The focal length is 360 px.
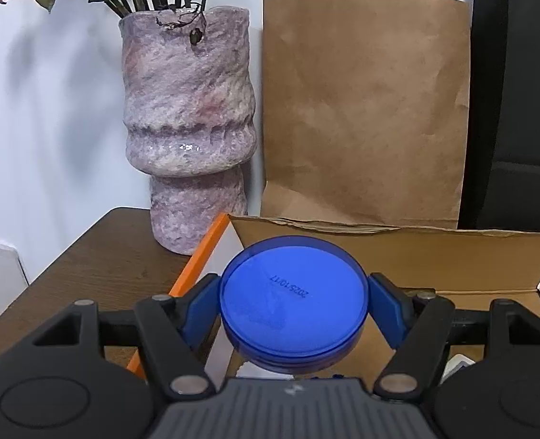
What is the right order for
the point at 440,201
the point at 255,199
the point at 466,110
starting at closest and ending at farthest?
the point at 466,110
the point at 440,201
the point at 255,199

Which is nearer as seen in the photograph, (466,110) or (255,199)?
(466,110)

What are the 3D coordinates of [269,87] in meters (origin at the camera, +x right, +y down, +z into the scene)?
(-0.002, -0.131, 0.339)

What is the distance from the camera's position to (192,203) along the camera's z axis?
0.34m

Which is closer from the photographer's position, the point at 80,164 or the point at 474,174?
the point at 474,174

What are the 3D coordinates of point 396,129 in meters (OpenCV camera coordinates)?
(0.114, -0.081, 0.302)

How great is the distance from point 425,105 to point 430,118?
0.01m

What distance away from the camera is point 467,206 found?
0.31 metres

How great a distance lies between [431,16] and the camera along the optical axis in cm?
25.8

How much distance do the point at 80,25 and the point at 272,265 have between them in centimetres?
44.6

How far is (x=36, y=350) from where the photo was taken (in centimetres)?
6.5

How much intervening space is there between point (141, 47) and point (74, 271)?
0.767 ft

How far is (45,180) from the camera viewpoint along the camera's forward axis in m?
0.52

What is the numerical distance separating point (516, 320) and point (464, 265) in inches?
8.97

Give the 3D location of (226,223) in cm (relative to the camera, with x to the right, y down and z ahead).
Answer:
(-3.5, 0.3, 29.0)

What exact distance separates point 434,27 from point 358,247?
210 millimetres

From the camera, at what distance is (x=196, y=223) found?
34.6 centimetres

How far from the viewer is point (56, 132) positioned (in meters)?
0.47

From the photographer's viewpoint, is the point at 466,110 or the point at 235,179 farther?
the point at 235,179

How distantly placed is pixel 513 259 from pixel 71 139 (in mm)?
581

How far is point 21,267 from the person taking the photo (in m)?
0.65

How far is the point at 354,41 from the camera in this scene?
0.947 feet

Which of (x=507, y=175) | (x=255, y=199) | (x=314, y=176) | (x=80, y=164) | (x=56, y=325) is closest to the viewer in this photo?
(x=56, y=325)
